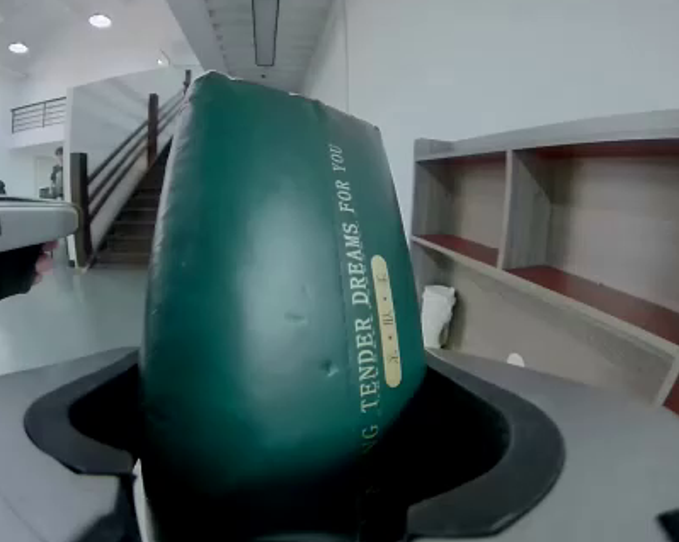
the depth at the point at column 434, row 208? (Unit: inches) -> 28.1 in
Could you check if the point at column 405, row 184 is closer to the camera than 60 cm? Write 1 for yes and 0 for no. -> 0
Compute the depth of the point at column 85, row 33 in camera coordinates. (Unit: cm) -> 165.3 cm
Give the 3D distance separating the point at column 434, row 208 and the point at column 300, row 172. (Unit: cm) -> 71.4 cm
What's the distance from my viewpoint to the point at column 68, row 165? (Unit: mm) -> 1698 mm
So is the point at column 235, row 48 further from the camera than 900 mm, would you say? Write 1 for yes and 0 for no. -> 1
